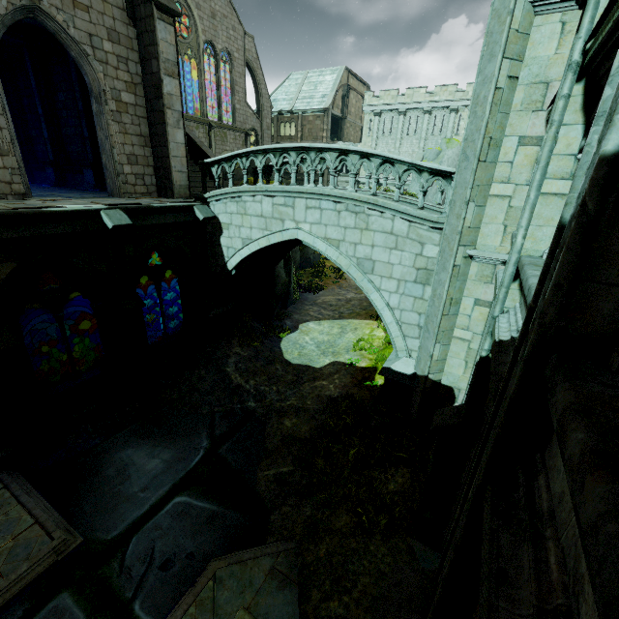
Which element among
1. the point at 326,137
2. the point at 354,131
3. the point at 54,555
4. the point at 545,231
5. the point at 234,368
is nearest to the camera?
the point at 545,231

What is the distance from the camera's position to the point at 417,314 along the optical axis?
9.08 meters

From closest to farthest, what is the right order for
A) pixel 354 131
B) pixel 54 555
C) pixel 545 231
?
pixel 545 231 → pixel 54 555 → pixel 354 131

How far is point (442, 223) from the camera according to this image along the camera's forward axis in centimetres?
793

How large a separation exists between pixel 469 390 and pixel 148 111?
14025 mm

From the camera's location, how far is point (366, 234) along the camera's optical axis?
910cm

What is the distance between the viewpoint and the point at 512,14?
571 centimetres

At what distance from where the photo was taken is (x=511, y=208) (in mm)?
6984

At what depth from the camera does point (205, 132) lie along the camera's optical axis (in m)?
31.8

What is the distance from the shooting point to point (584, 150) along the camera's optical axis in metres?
1.69

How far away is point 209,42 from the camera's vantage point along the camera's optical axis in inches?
1190

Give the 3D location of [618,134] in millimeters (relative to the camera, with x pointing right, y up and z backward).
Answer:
(1310, 740, -1312)

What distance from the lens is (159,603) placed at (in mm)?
5840

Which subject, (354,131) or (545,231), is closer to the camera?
(545,231)

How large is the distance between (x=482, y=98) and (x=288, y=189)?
540 centimetres

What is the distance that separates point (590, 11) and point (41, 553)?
12.0 metres

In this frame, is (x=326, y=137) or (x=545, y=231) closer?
(x=545, y=231)

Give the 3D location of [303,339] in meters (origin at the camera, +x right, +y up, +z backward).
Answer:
(-0.30, -1.47, -14.92)

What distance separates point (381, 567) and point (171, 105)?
49.6ft

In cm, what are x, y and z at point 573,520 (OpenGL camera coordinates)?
(118, -94, -138)

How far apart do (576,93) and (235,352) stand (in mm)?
11984

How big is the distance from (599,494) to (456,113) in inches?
1872

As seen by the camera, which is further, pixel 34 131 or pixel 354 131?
pixel 354 131
